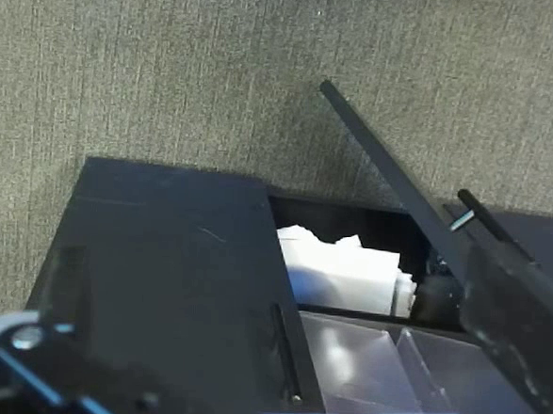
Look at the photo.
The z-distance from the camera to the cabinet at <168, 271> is 847 mm.
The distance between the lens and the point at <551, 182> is 1363 mm.
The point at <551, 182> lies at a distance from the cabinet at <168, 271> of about 820 mm.
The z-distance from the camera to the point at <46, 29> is 1148 mm.
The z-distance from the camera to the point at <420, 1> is 1208 mm.
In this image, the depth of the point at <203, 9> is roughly 1169 mm.
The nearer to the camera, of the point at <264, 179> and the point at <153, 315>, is the point at <153, 315>.
